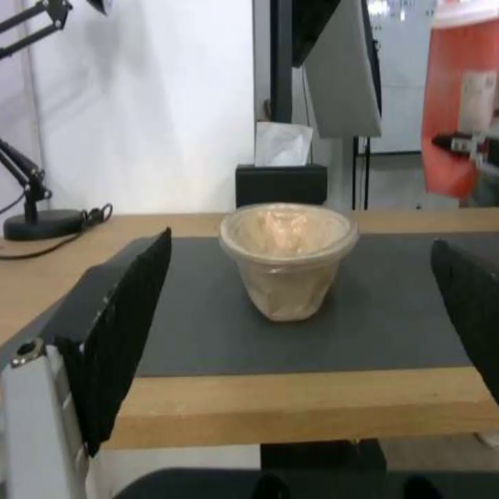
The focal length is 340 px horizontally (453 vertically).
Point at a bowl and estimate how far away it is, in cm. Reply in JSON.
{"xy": [301, 272], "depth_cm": 30.6}
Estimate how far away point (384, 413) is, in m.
0.252
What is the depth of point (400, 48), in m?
2.777
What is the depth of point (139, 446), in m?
0.252
